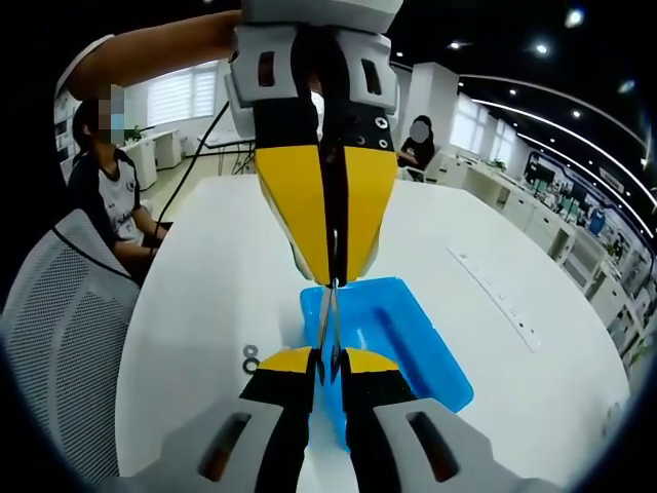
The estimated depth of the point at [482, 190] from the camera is 256 cm.
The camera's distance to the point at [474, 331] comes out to 25 cm.
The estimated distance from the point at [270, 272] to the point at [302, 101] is 26 cm.
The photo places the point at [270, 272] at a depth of 30 cm.
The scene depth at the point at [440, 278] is 34 cm.
